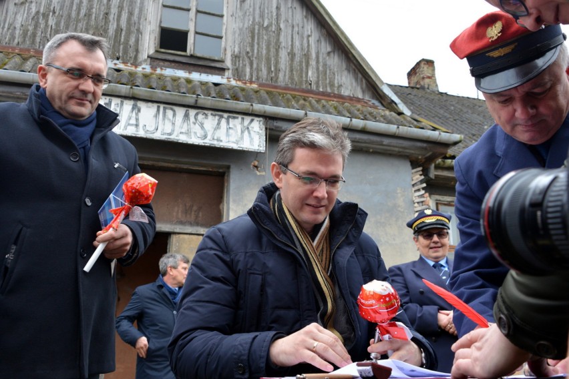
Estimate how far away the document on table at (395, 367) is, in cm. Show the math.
Edge pixels: (347, 365), (449, 376)
Physical size: about 29.6 cm
Size in the image = sqrt((449 - 347)^2 + (376 - 365)^2) = 103 px
Focal length: about 520 px
Distance = focal length * physical size / size in the image = 520 * 29.6 / 103 = 149.4 cm
